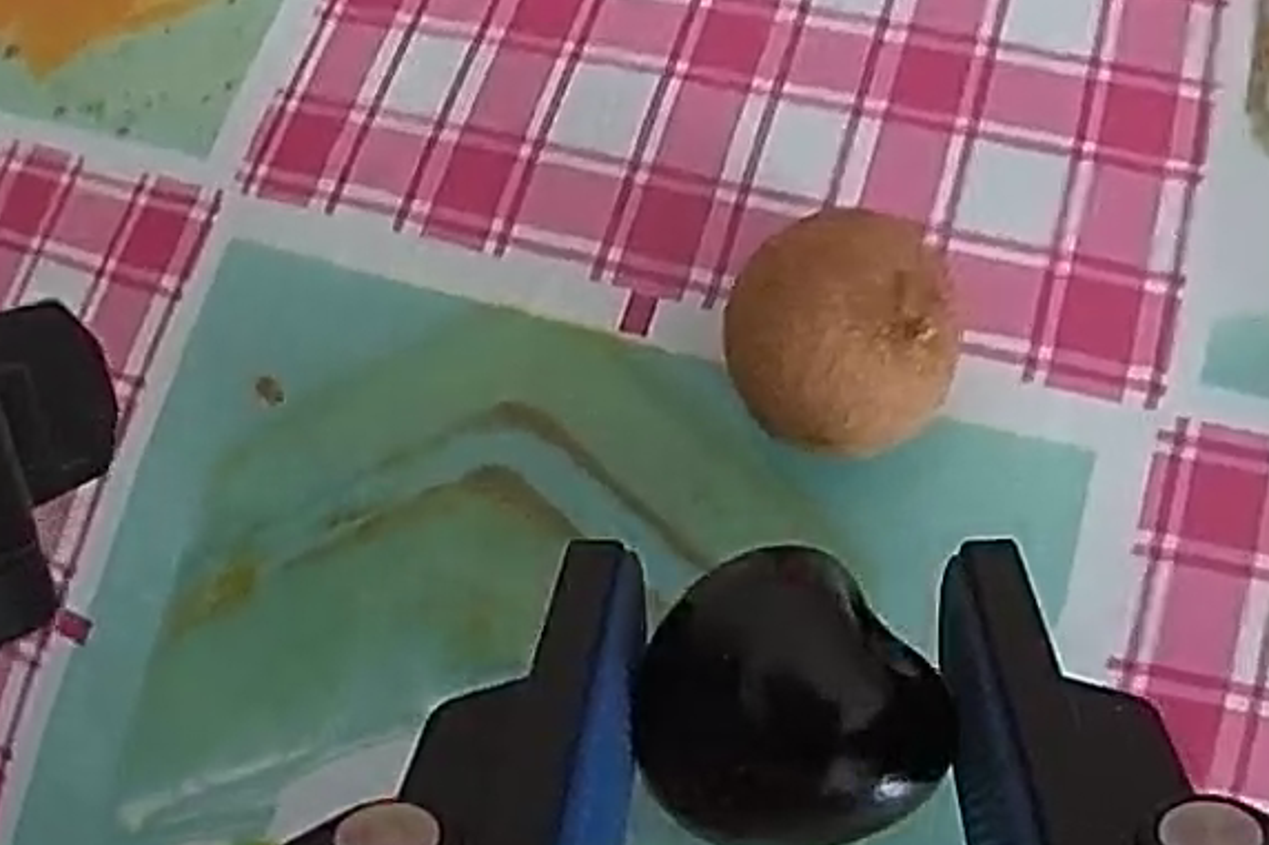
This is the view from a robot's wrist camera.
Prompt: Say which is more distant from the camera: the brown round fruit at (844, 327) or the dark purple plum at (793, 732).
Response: The brown round fruit

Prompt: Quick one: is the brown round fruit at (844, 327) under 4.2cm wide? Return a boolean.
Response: True

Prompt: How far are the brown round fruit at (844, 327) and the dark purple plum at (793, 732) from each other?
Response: 4.2cm

